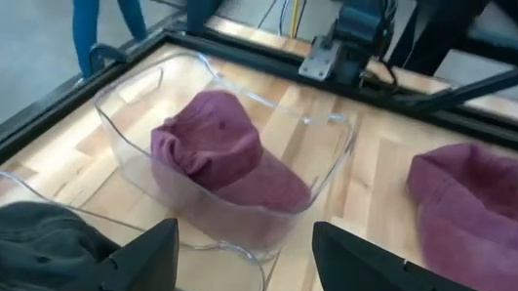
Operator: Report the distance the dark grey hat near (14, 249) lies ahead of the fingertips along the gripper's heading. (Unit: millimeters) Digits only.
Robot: 91
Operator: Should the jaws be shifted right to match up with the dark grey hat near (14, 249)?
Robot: no
